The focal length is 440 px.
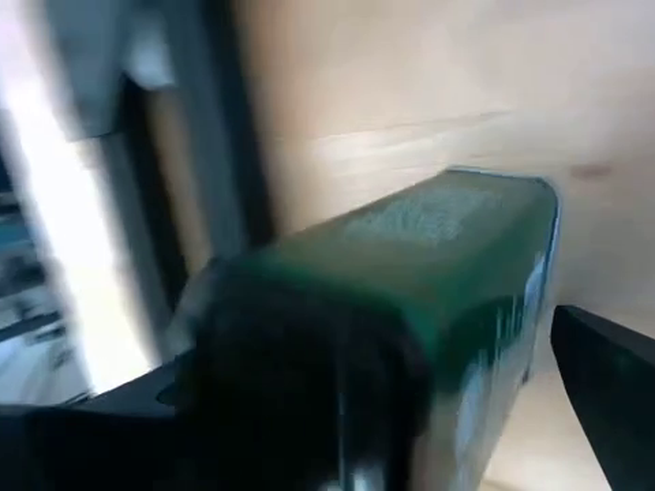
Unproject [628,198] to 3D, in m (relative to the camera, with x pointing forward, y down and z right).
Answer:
(0.090, -0.010, 0.066)

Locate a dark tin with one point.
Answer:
(426, 292)

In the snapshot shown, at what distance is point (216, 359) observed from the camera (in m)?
0.061

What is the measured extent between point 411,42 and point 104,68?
0.106 metres

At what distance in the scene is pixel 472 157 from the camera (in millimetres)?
109

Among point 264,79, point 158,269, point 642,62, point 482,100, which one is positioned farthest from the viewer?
point 158,269

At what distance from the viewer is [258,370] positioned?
5.9 cm

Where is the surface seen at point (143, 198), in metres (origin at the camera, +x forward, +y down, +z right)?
(0.179, -0.018, -0.070)

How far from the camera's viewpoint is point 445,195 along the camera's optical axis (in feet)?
0.310

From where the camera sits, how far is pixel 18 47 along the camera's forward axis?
238 millimetres

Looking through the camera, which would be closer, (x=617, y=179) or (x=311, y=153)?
(x=617, y=179)

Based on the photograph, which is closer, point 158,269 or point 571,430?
point 571,430

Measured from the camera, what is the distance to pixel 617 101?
8.7cm

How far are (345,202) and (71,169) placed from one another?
0.172 meters

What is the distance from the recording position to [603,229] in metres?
0.095

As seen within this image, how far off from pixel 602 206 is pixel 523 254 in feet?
0.094

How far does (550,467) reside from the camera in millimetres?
120

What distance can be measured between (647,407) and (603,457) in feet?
0.062
